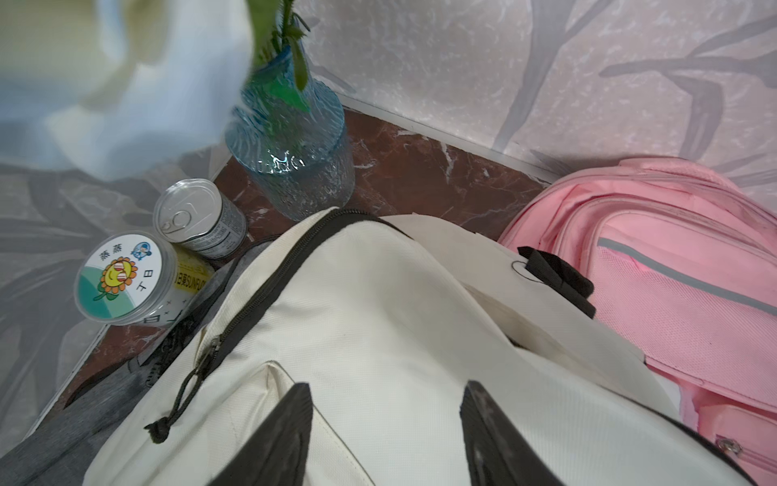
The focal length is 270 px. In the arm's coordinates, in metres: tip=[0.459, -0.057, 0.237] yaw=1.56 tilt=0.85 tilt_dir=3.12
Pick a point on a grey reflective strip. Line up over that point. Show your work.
Grey reflective strip: pixel (605, 241)
Spot straight below the gripper: (384, 378)
Offset right in the image ≈ 0.242 m
Offset up in the image ≈ 0.123 m
Image right, in the arm's axes = (cos(yaw), sin(yaw)) = (cos(1.56), sin(1.56)) = (0.011, 1.000)
Image up, in the arm's axes = (-sin(yaw), cos(yaw)) = (-1.000, 0.011)
Move = offset right · image right + offset up · image up = 0.242 · (0.011, 1.000) + 0.123 · (-1.000, 0.011) = (-0.120, 0.243) m
New position = tip + move = (0.459, -0.057) + (-0.120, 0.243) = (0.339, 0.186) m
Length of the move = √((-0.120)² + 0.243²) = 0.271 m
Lined up to begin with (within 0.02 m)? 0.271 ≥ 0.02, so no
